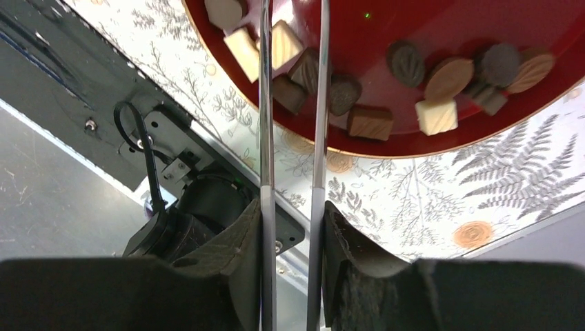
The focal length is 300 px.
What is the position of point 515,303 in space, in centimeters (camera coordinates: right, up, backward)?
(2.3, -1.4, -3.1)

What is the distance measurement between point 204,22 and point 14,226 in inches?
14.34

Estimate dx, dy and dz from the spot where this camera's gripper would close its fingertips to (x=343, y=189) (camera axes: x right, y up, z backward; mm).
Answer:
(50, -2, -151)

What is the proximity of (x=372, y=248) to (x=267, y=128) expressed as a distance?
67 millimetres

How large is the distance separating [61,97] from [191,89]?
12.0 centimetres

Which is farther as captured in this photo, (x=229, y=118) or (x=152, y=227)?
(x=229, y=118)

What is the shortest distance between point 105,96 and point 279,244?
22.4 cm

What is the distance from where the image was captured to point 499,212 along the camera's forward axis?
302 millimetres

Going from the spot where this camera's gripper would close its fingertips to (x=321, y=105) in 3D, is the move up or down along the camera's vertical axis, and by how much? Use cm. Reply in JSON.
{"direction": "up", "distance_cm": 4.6}

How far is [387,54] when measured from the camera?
22.2 cm

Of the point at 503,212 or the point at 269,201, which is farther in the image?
the point at 503,212

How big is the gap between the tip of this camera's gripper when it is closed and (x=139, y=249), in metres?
0.10

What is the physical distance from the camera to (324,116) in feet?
0.43

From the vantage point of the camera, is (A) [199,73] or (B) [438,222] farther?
(B) [438,222]

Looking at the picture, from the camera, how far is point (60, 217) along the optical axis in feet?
1.14

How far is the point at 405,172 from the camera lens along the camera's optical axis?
0.28m

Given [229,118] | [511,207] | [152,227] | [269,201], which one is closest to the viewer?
[269,201]

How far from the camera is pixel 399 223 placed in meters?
0.32

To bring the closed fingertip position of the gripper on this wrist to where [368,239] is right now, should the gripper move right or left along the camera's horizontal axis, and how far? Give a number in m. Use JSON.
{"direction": "right", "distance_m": 0.024}

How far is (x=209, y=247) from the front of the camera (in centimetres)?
8.5

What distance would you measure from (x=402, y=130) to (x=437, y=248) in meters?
0.16

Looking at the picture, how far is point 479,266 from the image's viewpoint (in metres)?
0.03

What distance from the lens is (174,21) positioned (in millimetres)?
226

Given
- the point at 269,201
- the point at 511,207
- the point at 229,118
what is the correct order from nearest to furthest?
1. the point at 269,201
2. the point at 229,118
3. the point at 511,207

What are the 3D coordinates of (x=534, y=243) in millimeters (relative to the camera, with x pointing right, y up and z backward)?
(264, -82, -324)

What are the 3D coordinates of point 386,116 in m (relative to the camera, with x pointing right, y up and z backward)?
(0.074, 0.043, -0.241)

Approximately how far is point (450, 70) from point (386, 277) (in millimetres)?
208
